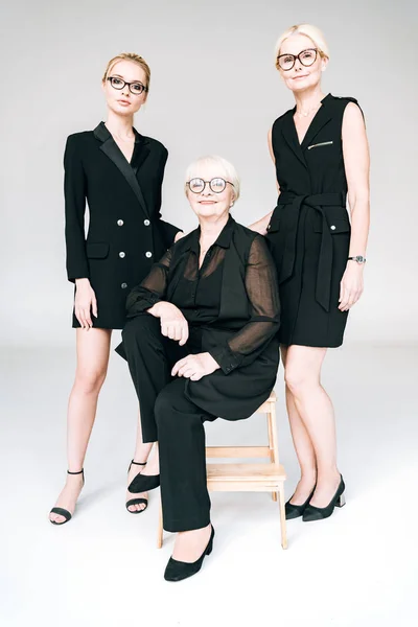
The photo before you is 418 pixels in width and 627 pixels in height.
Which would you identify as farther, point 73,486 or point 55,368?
point 55,368

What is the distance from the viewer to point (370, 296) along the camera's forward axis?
20.5 feet

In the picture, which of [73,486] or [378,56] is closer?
[73,486]

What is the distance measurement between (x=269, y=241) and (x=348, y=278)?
0.35 metres

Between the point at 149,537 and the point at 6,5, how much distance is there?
502 cm

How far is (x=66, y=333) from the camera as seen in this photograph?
611cm

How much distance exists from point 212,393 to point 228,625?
0.74 meters

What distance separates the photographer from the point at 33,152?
6039 millimetres

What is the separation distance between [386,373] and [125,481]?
256cm

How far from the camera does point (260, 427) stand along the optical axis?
4027 mm

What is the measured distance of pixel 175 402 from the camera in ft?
7.80

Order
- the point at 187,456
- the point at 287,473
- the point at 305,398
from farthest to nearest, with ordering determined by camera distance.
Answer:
1. the point at 287,473
2. the point at 305,398
3. the point at 187,456

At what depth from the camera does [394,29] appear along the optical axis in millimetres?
5992

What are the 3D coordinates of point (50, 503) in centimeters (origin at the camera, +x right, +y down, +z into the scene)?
(-69, 82, 302)

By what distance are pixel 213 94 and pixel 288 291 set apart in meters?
3.67

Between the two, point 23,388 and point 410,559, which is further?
point 23,388

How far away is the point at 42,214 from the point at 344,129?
156 inches

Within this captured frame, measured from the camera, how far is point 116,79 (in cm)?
279

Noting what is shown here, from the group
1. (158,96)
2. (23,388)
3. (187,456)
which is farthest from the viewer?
(158,96)

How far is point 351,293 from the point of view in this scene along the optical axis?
2.72 m

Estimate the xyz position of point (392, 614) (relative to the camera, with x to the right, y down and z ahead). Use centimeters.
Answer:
(58, 95, 219)

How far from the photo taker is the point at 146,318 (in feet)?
8.59

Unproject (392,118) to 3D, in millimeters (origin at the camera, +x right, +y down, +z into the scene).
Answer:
(1586, -1686, 6023)
